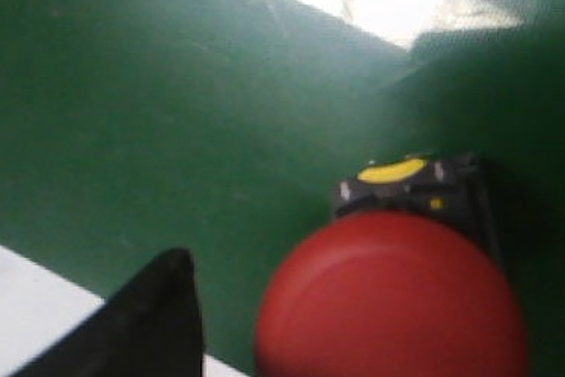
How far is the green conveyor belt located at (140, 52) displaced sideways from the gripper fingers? Something like 6.6 cm to the left.
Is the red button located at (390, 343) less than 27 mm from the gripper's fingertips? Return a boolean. True
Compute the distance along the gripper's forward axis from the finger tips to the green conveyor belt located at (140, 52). Looks like 7.9 cm.
